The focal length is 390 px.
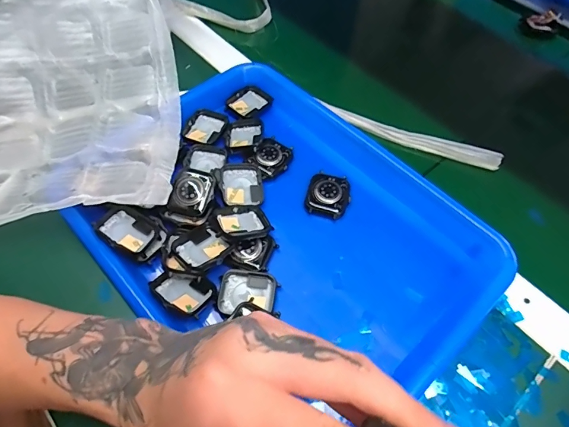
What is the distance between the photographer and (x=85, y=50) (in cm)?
36.4

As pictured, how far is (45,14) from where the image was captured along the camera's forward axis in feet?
1.16

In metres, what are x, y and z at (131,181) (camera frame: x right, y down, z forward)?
(-0.124, -0.026, 0.317)

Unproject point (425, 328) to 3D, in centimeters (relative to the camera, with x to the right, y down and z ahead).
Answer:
(10.9, 8.9, 30.1)

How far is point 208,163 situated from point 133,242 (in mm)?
102

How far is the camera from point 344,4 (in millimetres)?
1398

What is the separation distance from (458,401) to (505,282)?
9.5cm

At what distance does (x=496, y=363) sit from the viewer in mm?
292

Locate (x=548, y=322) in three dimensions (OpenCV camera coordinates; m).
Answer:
(0.211, 0.087, 0.311)

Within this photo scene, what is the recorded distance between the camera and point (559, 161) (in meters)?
0.95

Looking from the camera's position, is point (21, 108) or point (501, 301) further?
point (21, 108)

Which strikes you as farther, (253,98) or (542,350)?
(253,98)

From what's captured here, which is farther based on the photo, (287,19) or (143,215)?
(287,19)

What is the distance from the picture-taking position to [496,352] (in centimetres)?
29.6

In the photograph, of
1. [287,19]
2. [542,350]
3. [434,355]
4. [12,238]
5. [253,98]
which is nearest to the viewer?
[434,355]

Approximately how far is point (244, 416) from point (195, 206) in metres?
0.22

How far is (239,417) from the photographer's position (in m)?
0.13

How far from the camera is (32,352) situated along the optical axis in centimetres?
21.0

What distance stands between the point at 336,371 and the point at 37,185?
30.2 centimetres

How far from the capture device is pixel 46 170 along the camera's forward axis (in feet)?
1.11

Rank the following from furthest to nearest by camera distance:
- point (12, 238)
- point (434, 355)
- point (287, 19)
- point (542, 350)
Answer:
1. point (287, 19)
2. point (12, 238)
3. point (542, 350)
4. point (434, 355)

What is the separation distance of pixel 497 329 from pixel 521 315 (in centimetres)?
2.6

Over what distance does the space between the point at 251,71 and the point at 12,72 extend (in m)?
0.22
